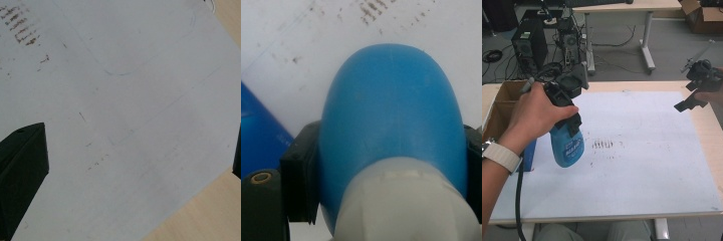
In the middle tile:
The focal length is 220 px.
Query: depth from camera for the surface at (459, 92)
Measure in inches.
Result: Looks like 12.7 inches.
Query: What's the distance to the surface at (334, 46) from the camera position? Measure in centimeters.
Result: 31.8 centimeters or so.
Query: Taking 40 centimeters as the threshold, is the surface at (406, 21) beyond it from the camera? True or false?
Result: False.
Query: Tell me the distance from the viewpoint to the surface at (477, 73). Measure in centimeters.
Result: The depth is 31.6 centimeters.
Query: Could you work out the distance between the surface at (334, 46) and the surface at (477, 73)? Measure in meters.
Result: Around 0.212 meters.
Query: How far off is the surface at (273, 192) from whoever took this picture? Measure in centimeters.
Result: Around 6.4 centimeters.
